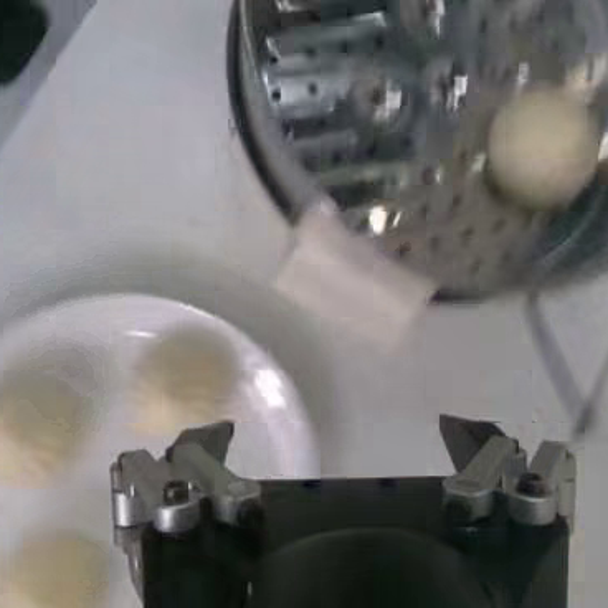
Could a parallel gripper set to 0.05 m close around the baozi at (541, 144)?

No.

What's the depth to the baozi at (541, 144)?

34.2 cm.

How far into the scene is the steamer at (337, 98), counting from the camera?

35.4 cm.

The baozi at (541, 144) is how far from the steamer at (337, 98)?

13.3 cm.

